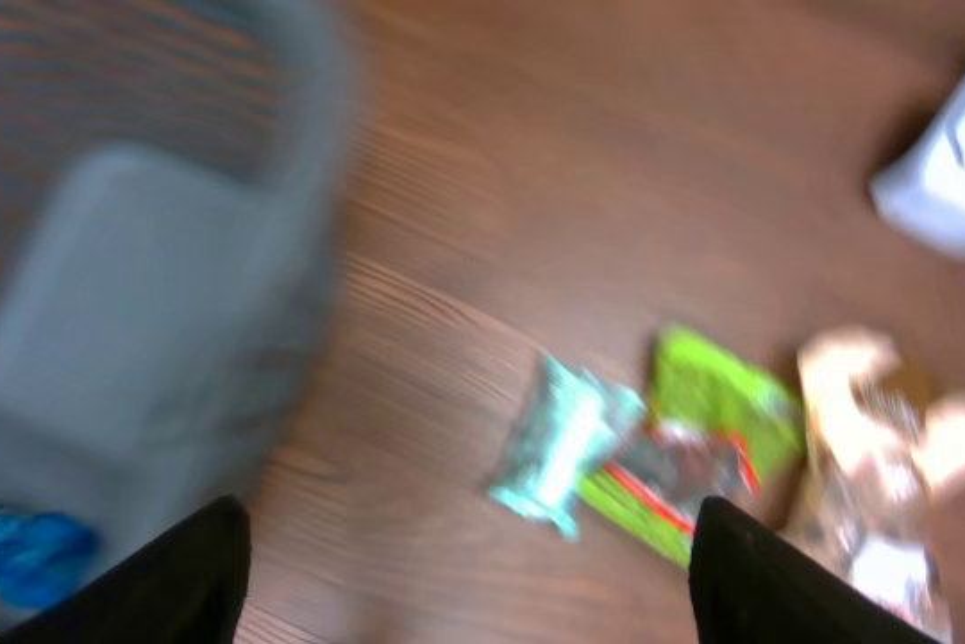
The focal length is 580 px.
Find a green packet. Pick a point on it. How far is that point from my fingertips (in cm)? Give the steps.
Where the fingertips would meet: at (457, 529), depth ≈ 9.5 cm
Green packet: at (724, 439), depth ≈ 43.5 cm
Ahead = object depth - fingertip depth = 43.5 - 9.5 = 34.0 cm
Right of the fingertips ≈ 19.8 cm
Down from the fingertips ≈ 5.3 cm
Distance = √(ahead² + right² + down²) = √(34.0² + 19.8² + 5.3²) = 39.7 cm
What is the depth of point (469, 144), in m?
0.50
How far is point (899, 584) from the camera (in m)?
0.43
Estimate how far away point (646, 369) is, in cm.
47.7
